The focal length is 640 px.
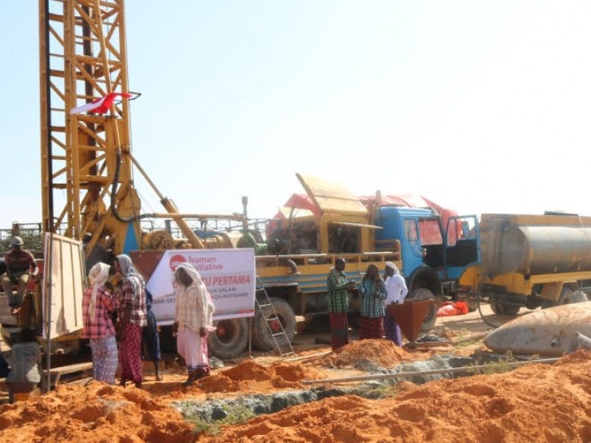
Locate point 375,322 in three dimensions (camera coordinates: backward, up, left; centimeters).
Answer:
(-911, -144, -114)

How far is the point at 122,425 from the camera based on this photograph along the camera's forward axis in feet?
15.4

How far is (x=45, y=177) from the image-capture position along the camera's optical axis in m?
11.6

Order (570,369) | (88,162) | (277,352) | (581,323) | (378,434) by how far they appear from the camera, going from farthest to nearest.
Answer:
1. (88,162)
2. (277,352)
3. (581,323)
4. (570,369)
5. (378,434)

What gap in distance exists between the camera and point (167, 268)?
872 centimetres

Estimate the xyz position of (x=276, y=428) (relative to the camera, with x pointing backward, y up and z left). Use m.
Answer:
(-4.49, -1.46, 0.13)

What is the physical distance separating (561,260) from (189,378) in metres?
10.4

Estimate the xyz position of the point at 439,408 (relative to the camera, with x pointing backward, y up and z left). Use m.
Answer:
(-4.62, -1.36, -1.05)

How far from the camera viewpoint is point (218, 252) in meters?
9.23

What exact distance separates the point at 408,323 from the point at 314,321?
388 centimetres

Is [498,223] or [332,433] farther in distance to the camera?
[498,223]

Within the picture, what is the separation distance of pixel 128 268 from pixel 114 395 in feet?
6.57

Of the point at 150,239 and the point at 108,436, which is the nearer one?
the point at 108,436

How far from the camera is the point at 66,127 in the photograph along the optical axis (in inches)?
453

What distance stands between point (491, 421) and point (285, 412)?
152 centimetres

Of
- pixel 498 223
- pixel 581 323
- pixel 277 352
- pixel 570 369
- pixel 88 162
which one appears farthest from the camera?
pixel 498 223

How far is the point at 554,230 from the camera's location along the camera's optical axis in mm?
14464

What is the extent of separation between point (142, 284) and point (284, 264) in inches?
156

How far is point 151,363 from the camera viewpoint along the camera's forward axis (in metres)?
8.84

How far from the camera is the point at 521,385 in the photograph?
5159mm

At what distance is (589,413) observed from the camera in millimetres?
4767

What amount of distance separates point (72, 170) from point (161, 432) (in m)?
7.81
